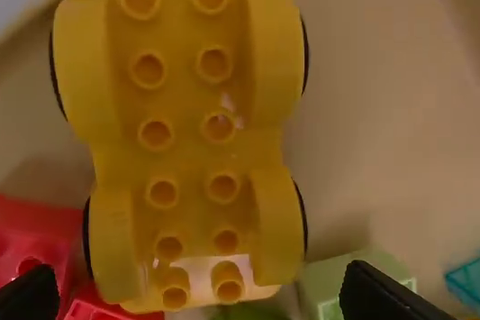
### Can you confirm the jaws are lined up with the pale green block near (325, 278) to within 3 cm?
no

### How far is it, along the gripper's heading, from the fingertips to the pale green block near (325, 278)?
~1.9 cm

